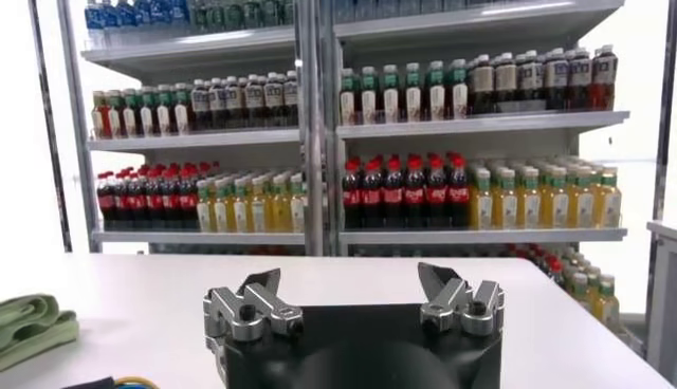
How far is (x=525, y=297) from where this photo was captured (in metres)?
0.519

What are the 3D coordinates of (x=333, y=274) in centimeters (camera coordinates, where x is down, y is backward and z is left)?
(13.8, -64.0, 1.6)

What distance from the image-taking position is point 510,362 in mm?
375

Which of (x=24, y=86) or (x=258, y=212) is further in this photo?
(x=24, y=86)

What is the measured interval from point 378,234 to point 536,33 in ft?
3.017

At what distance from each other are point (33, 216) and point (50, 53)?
1029 millimetres

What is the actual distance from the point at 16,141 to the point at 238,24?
6.283 ft

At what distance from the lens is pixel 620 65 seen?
133.3cm

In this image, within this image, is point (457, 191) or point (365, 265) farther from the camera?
point (457, 191)

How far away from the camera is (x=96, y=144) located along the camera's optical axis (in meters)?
1.344

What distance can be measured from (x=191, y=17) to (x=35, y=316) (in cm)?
119.4

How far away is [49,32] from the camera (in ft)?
6.396

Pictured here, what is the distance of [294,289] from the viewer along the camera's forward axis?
0.585 meters

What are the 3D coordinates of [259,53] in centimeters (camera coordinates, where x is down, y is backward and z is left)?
(-55.5, -133.5, 31.6)

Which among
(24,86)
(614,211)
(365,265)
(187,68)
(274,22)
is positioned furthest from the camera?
(24,86)

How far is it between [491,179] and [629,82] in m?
0.755

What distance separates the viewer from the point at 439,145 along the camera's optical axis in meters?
1.434

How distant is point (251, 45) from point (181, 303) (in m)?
0.996

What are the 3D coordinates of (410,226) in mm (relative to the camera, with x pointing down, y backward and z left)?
(95, -1186, -232)

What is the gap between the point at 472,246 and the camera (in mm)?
1290

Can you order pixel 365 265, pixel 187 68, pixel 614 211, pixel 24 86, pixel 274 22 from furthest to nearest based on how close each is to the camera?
pixel 24 86, pixel 187 68, pixel 274 22, pixel 614 211, pixel 365 265

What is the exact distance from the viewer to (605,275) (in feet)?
3.578
